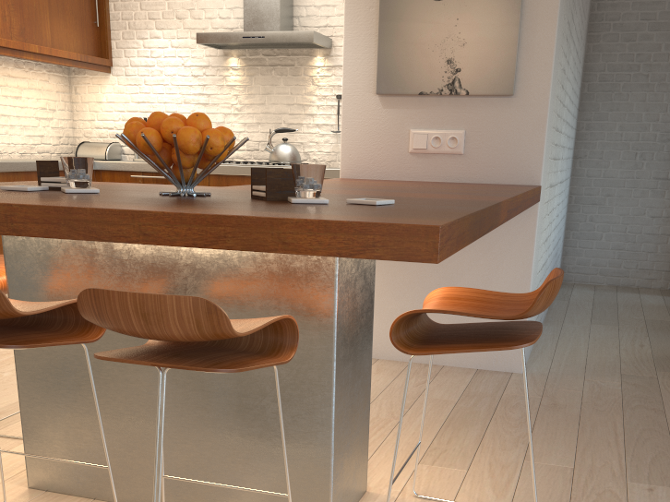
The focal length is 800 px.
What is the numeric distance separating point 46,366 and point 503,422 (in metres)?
1.82

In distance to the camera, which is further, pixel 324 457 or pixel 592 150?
pixel 592 150

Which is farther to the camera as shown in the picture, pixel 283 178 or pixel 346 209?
pixel 283 178

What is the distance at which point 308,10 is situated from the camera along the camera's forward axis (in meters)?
7.05

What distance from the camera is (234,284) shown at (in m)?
2.17

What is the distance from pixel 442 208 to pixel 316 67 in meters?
5.17

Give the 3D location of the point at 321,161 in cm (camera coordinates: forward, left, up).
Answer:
(714, 11, 74)

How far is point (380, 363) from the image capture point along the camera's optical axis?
4.19m

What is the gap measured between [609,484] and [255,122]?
17.3 ft

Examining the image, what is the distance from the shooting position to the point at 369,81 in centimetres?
415

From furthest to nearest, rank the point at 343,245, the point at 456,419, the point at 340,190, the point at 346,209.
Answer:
the point at 456,419 → the point at 340,190 → the point at 346,209 → the point at 343,245

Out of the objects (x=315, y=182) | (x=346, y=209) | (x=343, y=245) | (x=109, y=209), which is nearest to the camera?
(x=343, y=245)

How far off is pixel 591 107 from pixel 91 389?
5658 millimetres

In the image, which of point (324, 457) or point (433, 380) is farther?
point (433, 380)

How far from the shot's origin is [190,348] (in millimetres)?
1910

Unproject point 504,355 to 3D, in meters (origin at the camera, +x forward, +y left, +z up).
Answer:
(4.06, -0.86, -0.53)

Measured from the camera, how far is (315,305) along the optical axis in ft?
6.91

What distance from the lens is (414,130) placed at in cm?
410

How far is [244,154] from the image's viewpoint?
24.1 ft

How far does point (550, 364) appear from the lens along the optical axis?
4234mm

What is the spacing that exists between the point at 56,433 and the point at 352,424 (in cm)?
91

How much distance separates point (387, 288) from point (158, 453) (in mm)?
2587

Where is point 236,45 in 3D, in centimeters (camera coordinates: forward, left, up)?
(713, 81, 165)
